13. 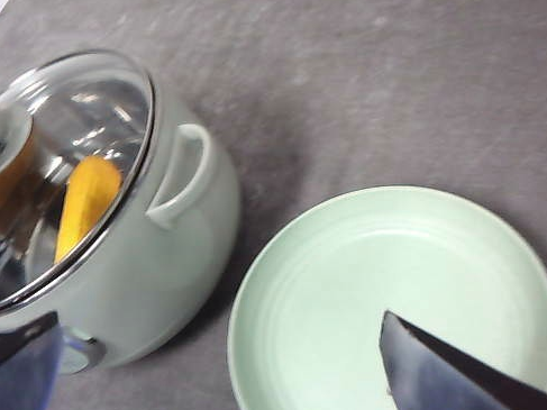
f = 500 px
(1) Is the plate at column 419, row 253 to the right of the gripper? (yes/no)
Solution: yes
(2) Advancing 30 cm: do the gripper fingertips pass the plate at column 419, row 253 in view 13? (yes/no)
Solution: yes
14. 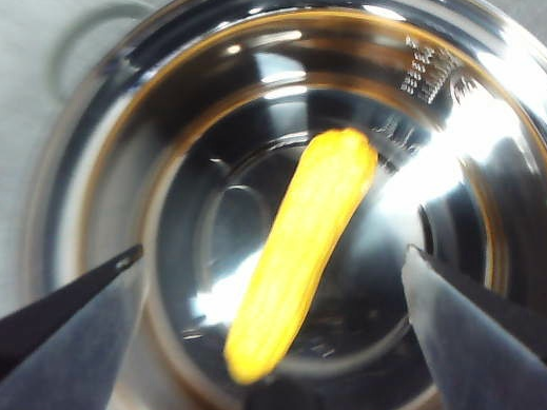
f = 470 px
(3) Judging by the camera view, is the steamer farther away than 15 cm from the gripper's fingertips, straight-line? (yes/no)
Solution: no
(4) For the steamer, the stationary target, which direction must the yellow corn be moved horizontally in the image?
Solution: left
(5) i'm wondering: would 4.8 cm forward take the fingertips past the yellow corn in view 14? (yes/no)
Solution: no
